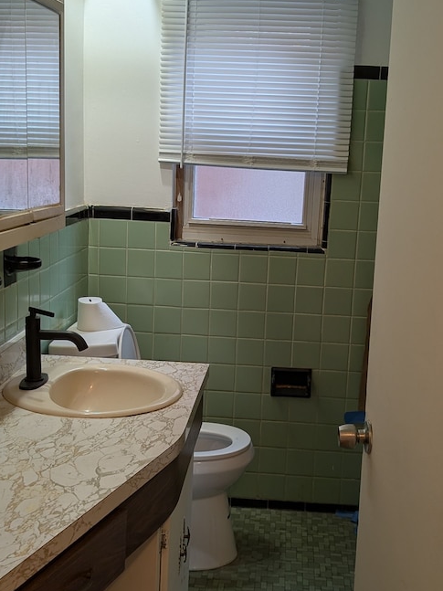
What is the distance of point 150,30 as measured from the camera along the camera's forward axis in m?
3.31

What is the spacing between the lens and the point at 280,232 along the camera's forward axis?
344 cm

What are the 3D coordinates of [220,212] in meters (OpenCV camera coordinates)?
(0.00, -0.36, 3.48)

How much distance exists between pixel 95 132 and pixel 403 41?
2199 mm

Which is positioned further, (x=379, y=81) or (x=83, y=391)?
(x=379, y=81)

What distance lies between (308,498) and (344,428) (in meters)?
2.19

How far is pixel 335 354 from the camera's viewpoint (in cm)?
346

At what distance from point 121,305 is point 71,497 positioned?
1943mm

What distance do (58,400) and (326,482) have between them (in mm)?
1680

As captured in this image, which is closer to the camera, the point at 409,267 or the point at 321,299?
the point at 409,267

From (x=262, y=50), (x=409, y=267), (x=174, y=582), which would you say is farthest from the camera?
(x=262, y=50)

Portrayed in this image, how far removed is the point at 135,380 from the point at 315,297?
4.14ft

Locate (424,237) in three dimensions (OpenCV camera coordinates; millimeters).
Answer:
(292, -83, 1148)

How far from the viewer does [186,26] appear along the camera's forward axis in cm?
326

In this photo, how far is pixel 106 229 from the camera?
3.44 metres

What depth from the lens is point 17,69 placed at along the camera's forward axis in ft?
6.40

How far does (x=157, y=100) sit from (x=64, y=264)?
821mm

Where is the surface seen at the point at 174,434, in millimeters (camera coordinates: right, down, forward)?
(-114, 341, 1958)

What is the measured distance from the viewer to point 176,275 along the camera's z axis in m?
3.46

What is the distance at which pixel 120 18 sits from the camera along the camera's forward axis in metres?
3.29

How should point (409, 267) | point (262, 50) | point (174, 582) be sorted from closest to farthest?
1. point (409, 267)
2. point (174, 582)
3. point (262, 50)

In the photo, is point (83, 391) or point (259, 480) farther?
point (259, 480)

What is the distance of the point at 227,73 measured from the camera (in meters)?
3.30
